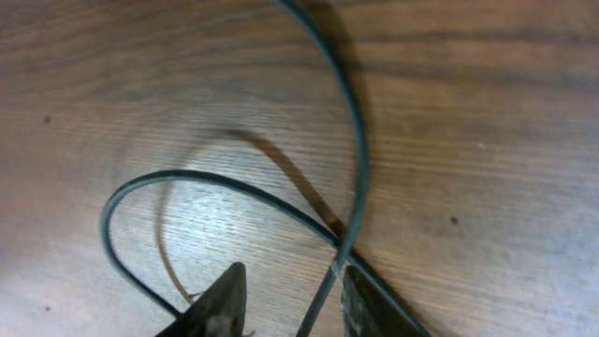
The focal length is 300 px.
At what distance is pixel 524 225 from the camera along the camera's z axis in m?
0.091

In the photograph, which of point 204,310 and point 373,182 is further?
point 373,182

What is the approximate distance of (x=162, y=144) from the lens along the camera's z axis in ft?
0.456

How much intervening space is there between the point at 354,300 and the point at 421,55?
7.0 centimetres

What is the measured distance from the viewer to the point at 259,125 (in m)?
0.116

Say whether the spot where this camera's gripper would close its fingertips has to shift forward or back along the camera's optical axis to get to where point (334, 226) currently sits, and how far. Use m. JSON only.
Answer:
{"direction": "forward", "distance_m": 0.023}

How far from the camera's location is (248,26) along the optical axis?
10.4 centimetres

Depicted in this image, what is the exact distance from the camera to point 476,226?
97 mm

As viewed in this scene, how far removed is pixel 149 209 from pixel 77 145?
0.055m

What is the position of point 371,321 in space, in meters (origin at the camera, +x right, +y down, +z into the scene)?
(0.015, 0.032, 0.062)

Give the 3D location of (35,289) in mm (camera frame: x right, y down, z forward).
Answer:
(-223, 104, 256)

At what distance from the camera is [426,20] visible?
3.28 inches

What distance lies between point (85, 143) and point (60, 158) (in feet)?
0.096

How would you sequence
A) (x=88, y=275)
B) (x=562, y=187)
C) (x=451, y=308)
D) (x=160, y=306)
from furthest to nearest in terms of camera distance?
(x=88, y=275) → (x=160, y=306) → (x=451, y=308) → (x=562, y=187)

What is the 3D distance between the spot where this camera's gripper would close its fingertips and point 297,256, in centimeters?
3.6

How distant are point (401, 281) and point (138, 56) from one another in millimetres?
140

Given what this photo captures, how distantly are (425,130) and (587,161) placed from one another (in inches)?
1.62

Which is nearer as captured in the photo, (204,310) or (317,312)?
(204,310)

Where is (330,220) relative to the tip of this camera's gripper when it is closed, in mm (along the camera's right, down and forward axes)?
(13, -14, 23)

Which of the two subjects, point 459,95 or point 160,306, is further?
point 160,306

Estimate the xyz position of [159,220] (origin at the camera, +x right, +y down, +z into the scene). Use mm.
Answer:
(-72, 28, 158)

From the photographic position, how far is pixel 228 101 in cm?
11.7

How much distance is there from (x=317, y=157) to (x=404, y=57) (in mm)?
43

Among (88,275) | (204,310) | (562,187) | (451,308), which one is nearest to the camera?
(204,310)

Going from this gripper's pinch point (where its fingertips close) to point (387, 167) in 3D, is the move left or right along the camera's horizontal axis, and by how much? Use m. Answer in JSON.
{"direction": "right", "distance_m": 0.030}

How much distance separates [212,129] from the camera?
4.92 inches

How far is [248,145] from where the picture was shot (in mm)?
121
